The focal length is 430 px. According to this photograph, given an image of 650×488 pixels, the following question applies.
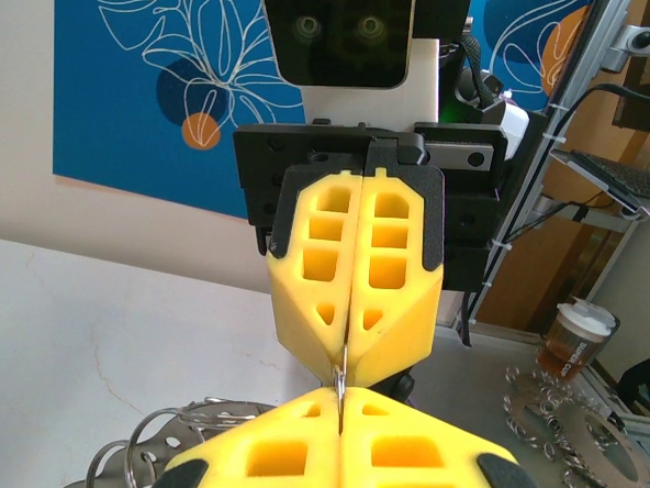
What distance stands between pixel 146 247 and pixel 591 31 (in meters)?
0.82

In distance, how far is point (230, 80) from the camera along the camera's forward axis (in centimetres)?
68.3

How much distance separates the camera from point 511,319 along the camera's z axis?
1.14m

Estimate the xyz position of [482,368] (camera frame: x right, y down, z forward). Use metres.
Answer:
(0.288, 0.227, 0.776)

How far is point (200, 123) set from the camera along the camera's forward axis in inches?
27.91

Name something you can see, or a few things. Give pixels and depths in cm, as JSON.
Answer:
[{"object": "lidded cup", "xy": [566, 341], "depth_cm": 78.9}]

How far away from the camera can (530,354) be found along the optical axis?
0.86 metres

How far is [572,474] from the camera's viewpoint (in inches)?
23.11

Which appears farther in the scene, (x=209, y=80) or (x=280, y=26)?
(x=209, y=80)

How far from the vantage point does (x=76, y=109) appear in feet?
2.28

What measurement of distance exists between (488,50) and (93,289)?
0.73 meters

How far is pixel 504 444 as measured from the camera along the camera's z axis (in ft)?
2.01

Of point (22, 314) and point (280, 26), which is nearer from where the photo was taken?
point (280, 26)

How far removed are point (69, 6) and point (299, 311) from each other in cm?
73.5

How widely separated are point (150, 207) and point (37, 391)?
35.4 cm

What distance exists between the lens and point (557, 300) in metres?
1.13

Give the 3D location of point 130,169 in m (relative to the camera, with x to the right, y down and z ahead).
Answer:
(-0.329, -0.125, 0.737)

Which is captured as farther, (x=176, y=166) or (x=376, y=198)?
(x=176, y=166)
